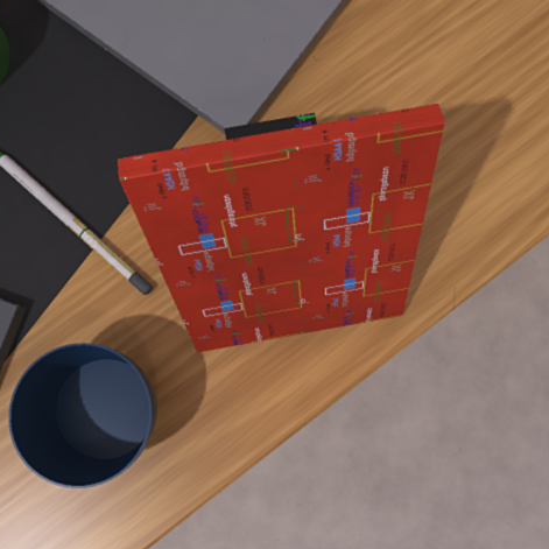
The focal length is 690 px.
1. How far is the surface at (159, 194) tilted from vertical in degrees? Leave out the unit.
21
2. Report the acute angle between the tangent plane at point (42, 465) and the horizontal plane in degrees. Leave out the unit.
86
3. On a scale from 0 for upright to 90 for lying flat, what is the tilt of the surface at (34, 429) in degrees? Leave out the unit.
8
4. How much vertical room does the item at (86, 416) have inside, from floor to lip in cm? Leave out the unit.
5.1
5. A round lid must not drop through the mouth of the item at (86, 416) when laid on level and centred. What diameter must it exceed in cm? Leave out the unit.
7.1
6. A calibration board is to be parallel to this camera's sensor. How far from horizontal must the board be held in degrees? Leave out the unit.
8
